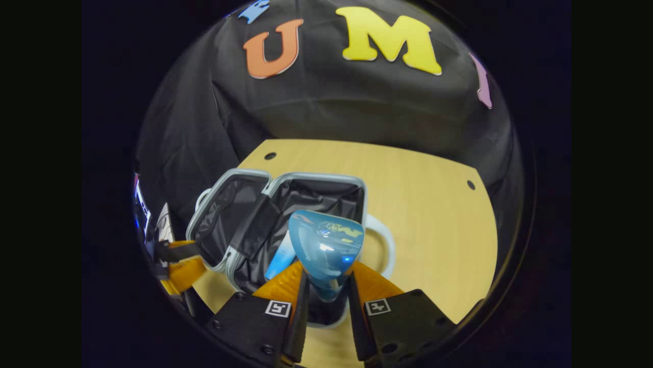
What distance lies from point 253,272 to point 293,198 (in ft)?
0.758

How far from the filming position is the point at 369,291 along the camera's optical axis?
0.278ft

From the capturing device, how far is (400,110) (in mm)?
490

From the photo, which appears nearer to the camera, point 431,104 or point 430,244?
point 430,244

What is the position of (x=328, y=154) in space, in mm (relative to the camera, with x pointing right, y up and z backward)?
(0, 131, -578)

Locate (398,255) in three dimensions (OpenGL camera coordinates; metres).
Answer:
(0.147, -0.165, -0.281)

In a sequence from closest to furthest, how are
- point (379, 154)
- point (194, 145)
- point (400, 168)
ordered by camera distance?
point (400, 168) → point (379, 154) → point (194, 145)

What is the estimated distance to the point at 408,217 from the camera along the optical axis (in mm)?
347

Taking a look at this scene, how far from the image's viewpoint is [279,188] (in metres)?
0.378

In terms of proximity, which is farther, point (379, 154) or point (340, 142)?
point (340, 142)

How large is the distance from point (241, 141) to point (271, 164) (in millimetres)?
649

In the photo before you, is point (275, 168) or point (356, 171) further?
point (275, 168)

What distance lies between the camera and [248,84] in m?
0.605

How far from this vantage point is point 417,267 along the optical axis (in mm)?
253

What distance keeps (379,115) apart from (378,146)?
0.143 meters

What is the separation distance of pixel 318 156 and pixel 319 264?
52.9 cm

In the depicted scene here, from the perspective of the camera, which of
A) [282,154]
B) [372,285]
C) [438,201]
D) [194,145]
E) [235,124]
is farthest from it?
[235,124]

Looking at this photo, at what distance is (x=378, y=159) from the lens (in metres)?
0.530

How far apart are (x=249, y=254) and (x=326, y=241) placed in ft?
0.941

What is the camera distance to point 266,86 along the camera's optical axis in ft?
1.961

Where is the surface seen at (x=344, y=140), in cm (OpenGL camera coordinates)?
(7.3, 23.7, -70.9)

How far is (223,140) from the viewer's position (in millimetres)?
909

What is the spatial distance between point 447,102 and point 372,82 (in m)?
0.293
